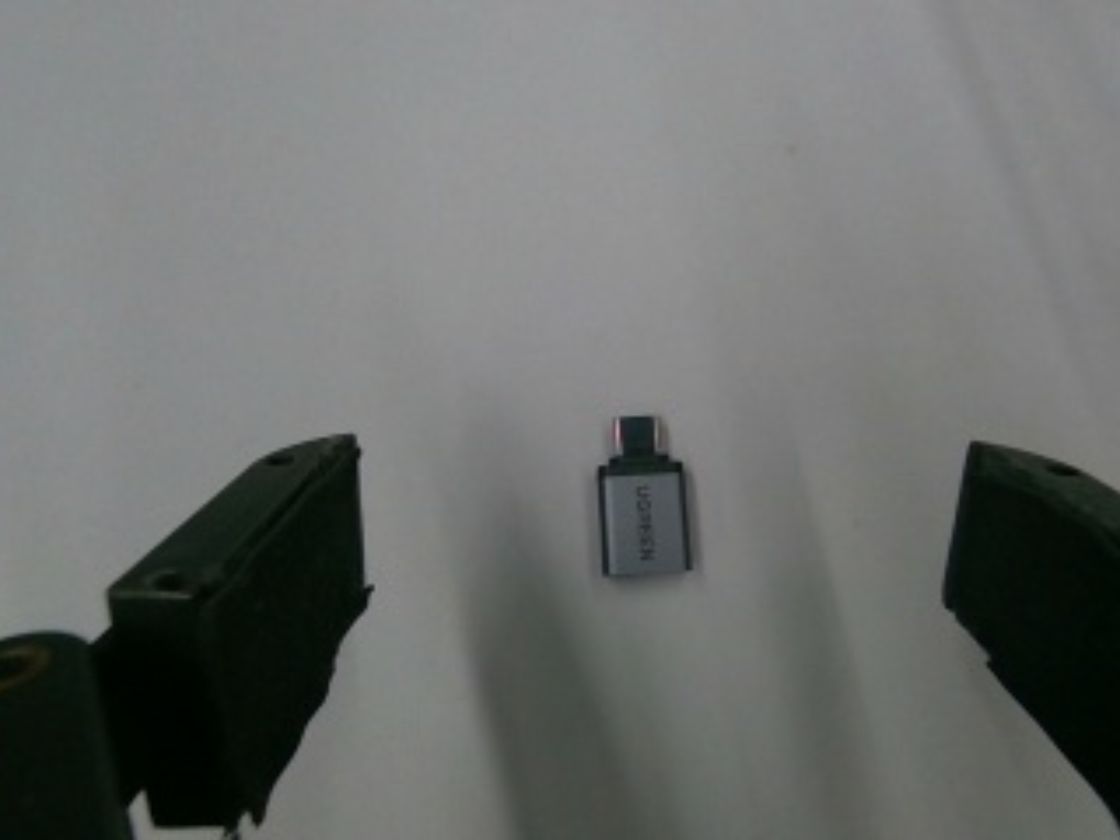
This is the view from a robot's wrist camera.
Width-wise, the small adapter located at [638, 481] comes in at 14mm.
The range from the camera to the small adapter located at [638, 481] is 126mm.
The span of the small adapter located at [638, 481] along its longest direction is 26mm.
